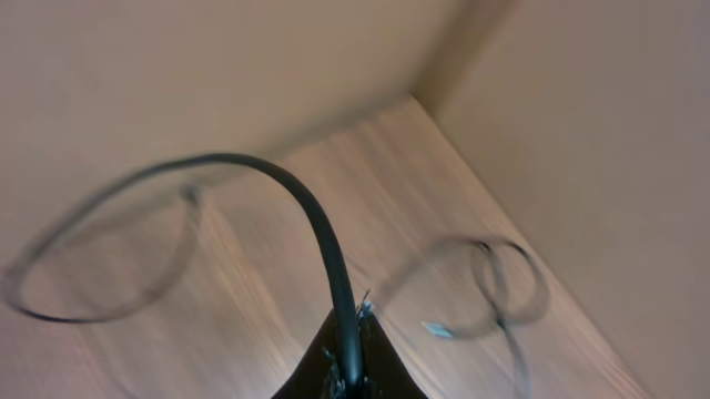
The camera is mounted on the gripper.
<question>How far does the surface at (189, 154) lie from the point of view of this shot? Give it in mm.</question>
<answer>416 mm from the camera.</answer>
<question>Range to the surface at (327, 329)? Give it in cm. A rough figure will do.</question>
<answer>Maybe 8 cm.</answer>
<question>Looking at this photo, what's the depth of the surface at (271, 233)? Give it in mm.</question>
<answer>Roughly 475 mm from the viewpoint.</answer>
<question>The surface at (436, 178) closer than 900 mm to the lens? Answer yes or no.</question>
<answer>yes</answer>
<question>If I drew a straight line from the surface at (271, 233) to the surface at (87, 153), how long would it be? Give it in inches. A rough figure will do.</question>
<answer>About 9 in apart.</answer>
